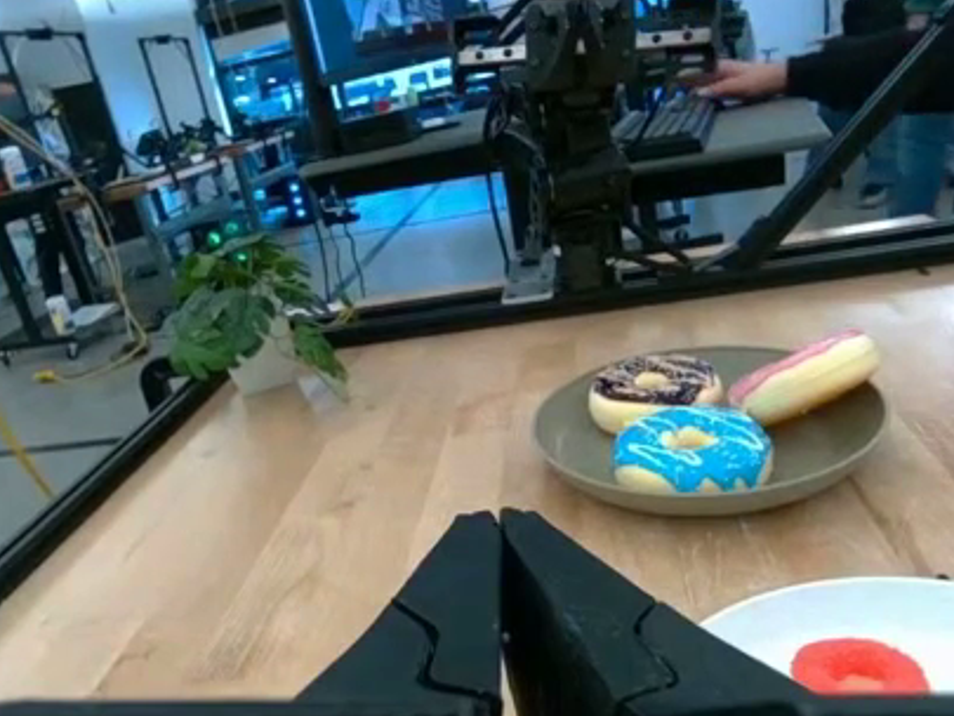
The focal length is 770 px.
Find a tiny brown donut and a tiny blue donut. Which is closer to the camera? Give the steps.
Tiny brown donut: at (656, 380), depth ~ 49.7 cm
Tiny blue donut: at (691, 448), depth ~ 41.1 cm
Compare the depths: 41.1 < 49.7
Closer: tiny blue donut
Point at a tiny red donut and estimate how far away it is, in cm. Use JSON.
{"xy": [844, 667], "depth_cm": 26.6}
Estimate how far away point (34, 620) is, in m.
0.452
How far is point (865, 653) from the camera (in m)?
0.270
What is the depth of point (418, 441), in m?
0.568
